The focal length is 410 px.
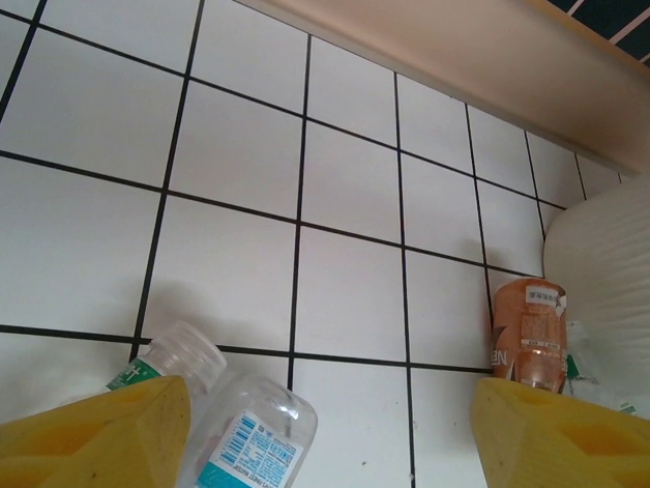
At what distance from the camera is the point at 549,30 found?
430mm

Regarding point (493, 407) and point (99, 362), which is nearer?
point (493, 407)

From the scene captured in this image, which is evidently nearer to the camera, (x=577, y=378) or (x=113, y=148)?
(x=113, y=148)

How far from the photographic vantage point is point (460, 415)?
12.97 inches

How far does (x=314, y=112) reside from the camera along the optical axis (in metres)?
0.363

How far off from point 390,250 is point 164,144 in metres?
0.197

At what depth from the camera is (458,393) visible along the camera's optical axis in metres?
0.336

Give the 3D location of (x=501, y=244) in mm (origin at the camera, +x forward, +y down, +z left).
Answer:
(423, 0, -183)

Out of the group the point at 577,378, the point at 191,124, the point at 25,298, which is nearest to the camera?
the point at 25,298

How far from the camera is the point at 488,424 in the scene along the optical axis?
0.085m

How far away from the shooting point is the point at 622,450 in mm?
66

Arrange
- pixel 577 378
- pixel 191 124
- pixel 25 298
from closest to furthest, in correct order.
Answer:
pixel 25 298 → pixel 191 124 → pixel 577 378

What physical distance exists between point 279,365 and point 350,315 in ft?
0.223

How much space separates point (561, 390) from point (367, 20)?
38.7 cm

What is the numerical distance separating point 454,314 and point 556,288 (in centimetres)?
8.5

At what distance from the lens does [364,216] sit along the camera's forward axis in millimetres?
351

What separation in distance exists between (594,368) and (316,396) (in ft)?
0.988

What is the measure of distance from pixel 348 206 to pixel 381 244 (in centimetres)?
4.3

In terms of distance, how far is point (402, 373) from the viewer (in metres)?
0.318

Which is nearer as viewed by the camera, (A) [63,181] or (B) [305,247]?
(A) [63,181]

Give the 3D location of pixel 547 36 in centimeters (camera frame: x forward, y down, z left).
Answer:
(43.6, -22.2, -23.8)

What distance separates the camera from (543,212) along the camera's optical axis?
0.477m

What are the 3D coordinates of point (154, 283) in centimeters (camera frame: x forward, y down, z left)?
(25.6, 2.5, 10.7)
